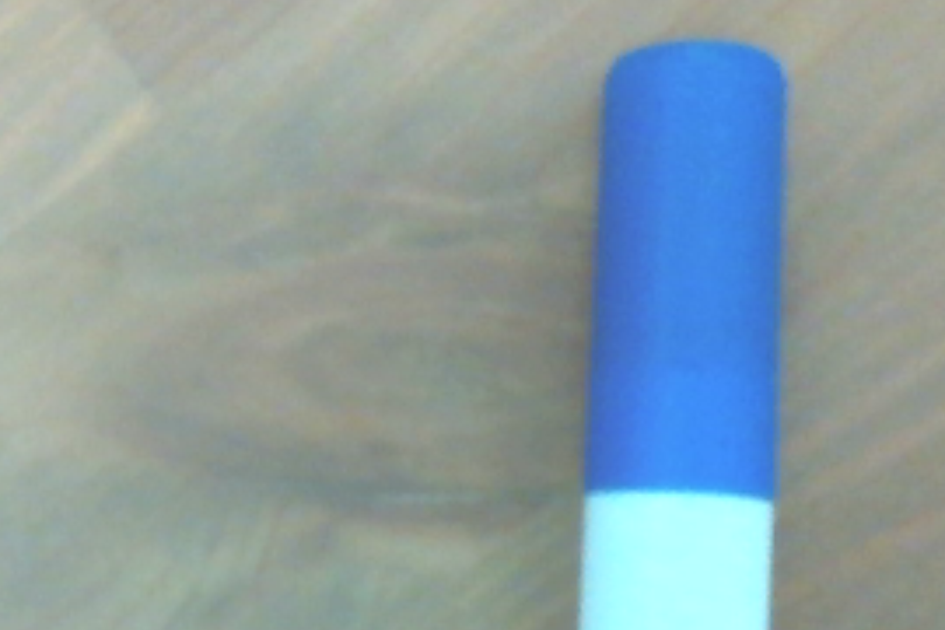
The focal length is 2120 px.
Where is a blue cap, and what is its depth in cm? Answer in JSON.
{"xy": [684, 376], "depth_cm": 16.8}
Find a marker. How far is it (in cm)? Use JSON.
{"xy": [677, 565], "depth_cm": 16.6}
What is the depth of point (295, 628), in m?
0.182
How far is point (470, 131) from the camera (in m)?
0.184
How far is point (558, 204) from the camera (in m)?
0.183
